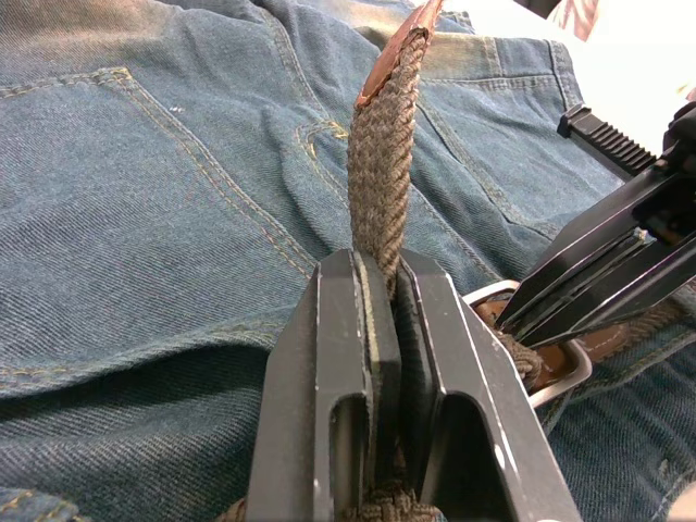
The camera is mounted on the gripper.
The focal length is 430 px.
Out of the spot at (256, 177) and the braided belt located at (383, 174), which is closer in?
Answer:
The braided belt located at (383, 174).
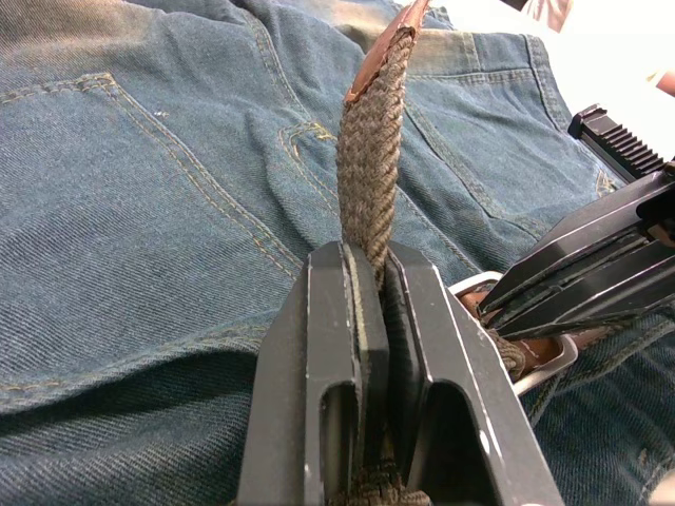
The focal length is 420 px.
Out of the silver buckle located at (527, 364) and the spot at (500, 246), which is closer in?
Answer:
The silver buckle located at (527, 364).
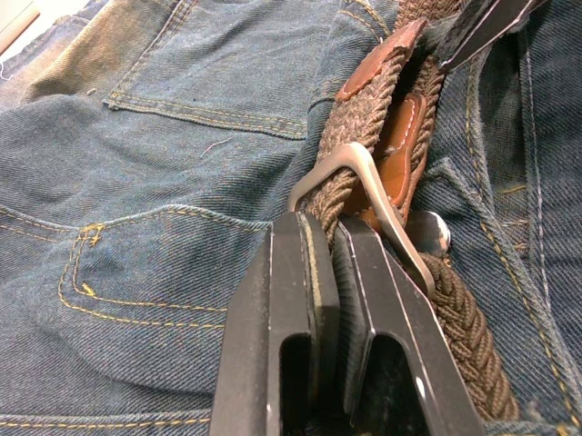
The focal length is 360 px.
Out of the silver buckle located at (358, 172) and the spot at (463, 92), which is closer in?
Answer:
The silver buckle located at (358, 172).
